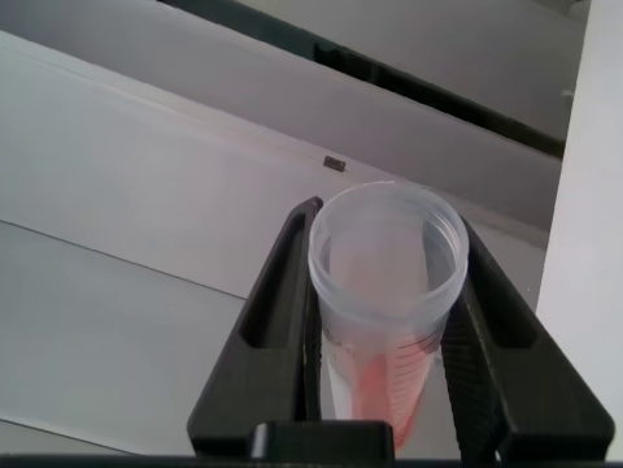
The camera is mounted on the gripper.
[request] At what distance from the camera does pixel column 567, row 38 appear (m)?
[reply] about 1.398 metres
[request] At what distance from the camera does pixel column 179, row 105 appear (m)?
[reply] about 0.813 metres
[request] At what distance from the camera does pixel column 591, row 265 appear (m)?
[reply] about 0.300 metres
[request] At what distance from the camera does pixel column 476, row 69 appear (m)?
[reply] about 1.389 metres
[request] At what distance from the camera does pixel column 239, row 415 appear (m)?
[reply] about 0.067 metres
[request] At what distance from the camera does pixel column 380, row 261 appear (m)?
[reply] about 0.106 metres
